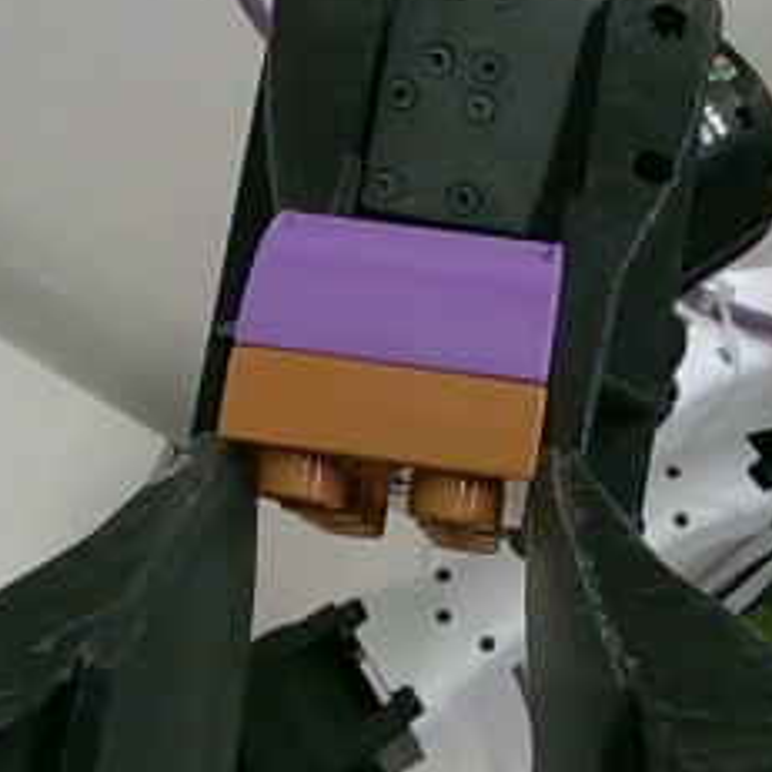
approx. length of the purple-topped brick: 32 mm
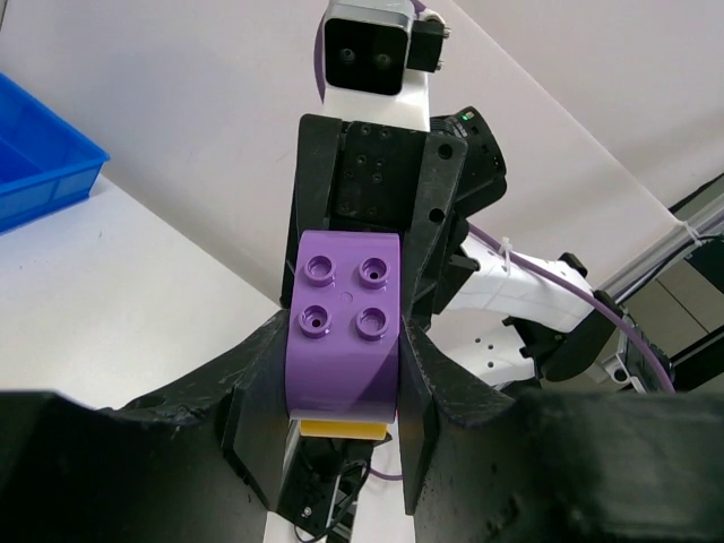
approx. length of the purple lego: 57 mm
